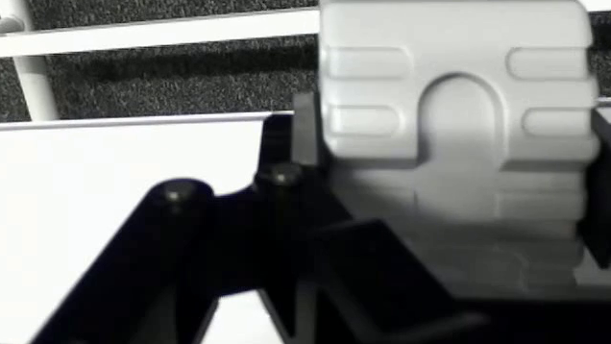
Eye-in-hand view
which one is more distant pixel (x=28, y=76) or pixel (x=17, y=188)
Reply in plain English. Pixel (x=28, y=76).
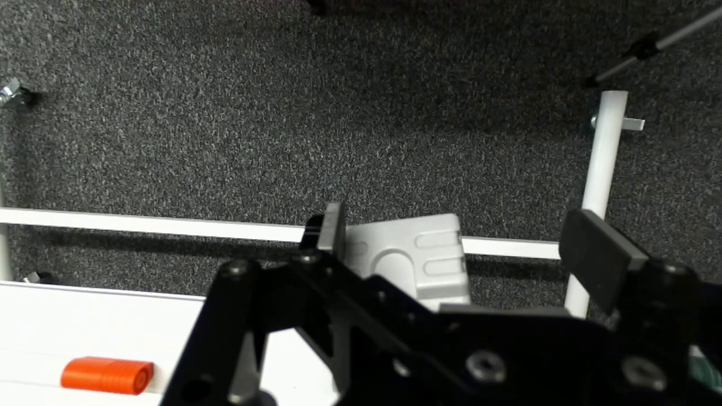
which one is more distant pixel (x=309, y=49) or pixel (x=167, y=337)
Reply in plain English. Pixel (x=309, y=49).
